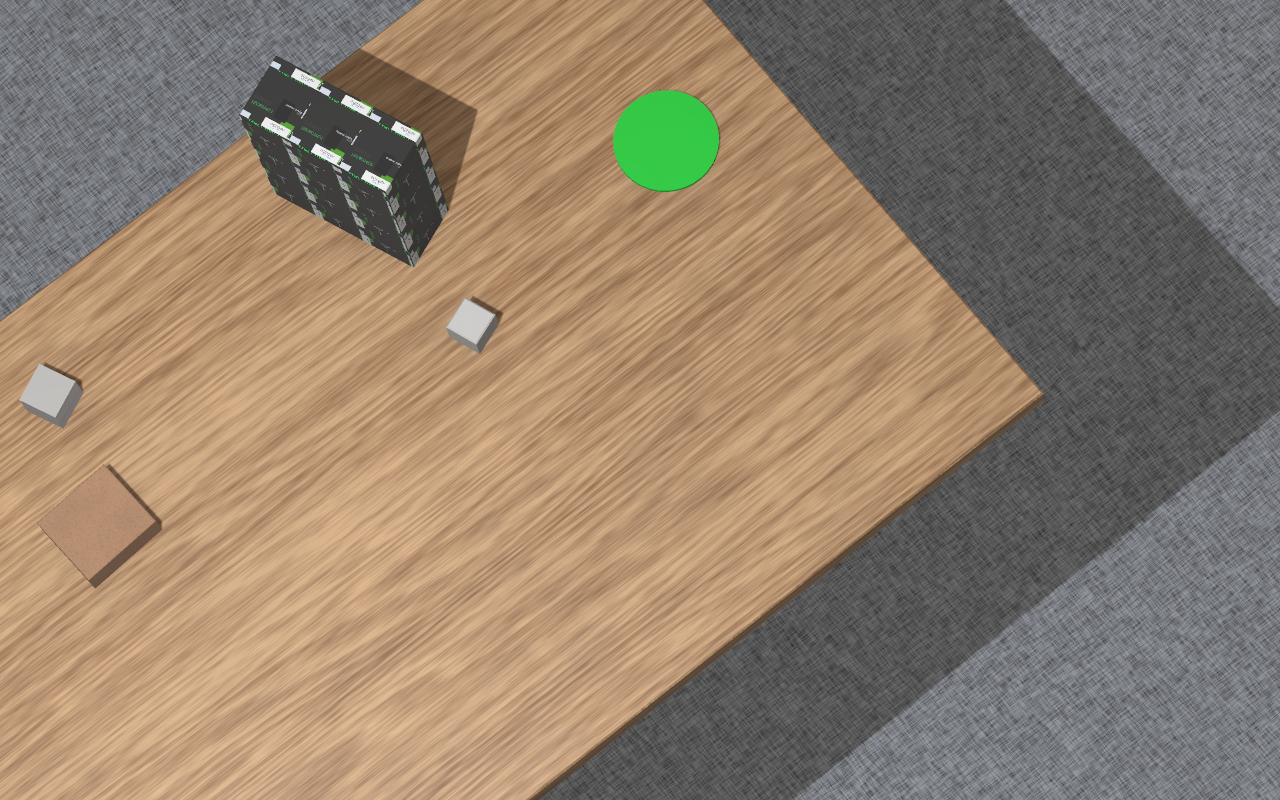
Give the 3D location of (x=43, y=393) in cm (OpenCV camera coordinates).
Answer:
(-53.3, -0.6, 383.0)

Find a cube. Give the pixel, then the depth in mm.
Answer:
(472, 325), 3826 mm

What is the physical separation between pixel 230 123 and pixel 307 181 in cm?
114.9

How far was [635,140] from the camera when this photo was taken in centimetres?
389.3

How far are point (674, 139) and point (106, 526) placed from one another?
2.034 feet

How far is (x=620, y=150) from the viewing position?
12.768 feet

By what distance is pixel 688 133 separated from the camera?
389.2cm

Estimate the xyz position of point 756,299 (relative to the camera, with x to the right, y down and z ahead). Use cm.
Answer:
(10.5, -9.0, 384.9)

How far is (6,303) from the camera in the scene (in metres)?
4.878

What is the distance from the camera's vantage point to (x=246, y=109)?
370.3 centimetres

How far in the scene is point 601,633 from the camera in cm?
377.4

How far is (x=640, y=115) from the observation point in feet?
12.794

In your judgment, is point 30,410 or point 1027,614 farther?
point 1027,614

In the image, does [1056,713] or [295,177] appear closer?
[295,177]

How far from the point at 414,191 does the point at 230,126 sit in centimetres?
120.0

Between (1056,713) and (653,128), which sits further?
(1056,713)

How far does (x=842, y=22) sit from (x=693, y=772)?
885 mm

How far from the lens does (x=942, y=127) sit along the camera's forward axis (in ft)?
15.947

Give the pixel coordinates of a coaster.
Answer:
[666, 141]
